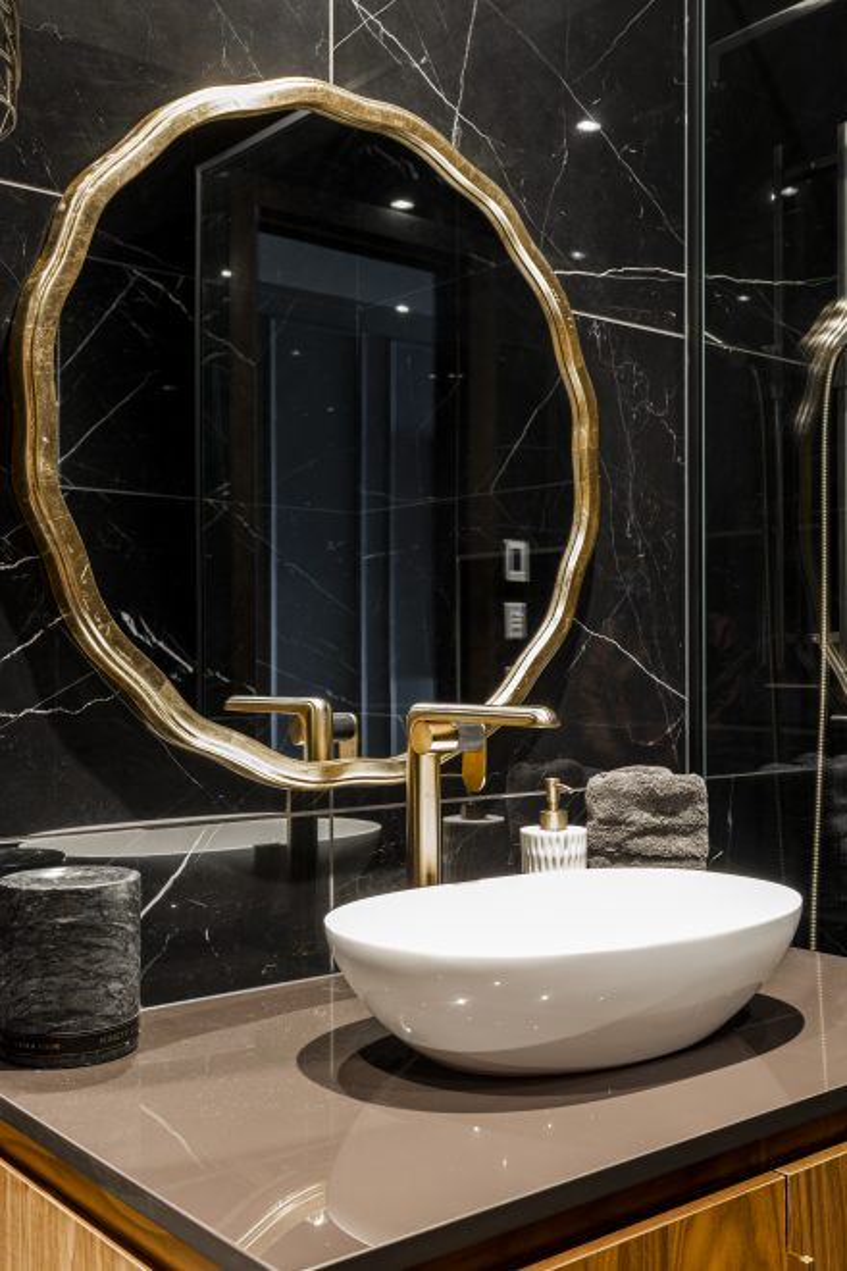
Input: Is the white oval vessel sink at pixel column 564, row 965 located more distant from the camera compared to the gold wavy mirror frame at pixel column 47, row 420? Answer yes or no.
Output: no
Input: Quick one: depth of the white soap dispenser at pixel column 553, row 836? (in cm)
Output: It's roughly 237.8cm from the lens.
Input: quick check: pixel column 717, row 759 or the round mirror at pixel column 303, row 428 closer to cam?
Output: The round mirror at pixel column 303, row 428, it seems.
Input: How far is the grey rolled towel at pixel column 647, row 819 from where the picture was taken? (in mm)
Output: 2475mm.
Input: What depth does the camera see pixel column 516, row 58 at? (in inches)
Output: I'd say 102.5in.
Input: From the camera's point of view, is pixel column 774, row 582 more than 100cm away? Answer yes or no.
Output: yes
